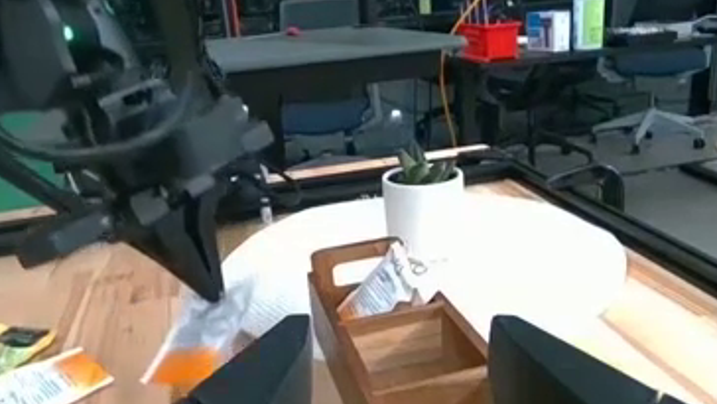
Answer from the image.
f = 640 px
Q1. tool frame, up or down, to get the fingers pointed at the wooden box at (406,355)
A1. The gripper should go down.

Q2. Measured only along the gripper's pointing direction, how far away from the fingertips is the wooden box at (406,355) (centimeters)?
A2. The wooden box at (406,355) is 25.8 centimeters ahead.

